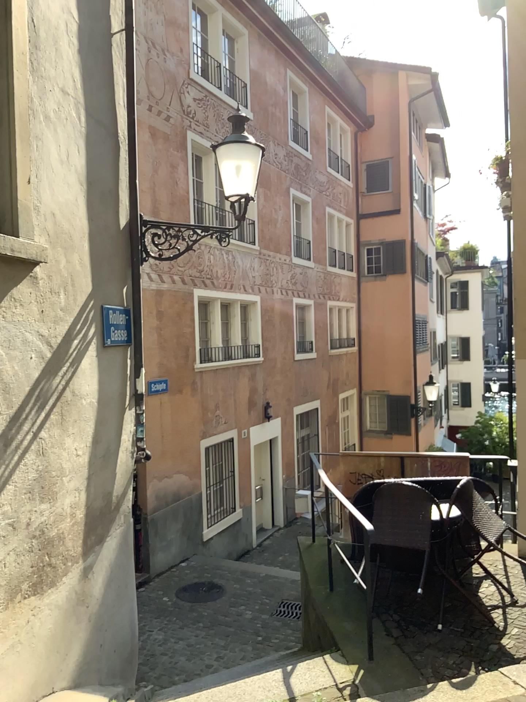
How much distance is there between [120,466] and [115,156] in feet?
8.08

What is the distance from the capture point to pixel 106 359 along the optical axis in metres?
4.41

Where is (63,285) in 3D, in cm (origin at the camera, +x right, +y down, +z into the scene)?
(-129, -41, 373)

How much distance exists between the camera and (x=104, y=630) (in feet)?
15.0

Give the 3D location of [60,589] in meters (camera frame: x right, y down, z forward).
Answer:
(-1.30, 1.53, 3.71)

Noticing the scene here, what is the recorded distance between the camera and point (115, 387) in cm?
456

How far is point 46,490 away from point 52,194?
182cm

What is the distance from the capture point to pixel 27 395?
3.34 meters

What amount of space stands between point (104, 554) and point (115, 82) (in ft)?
12.1

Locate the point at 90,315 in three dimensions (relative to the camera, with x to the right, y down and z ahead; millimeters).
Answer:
(-1230, -238, 4133)

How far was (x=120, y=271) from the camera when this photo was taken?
4.66 m

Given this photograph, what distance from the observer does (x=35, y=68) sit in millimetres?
3514

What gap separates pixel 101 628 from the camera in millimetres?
4488

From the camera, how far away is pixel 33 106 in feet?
11.3

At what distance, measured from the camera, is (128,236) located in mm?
4785
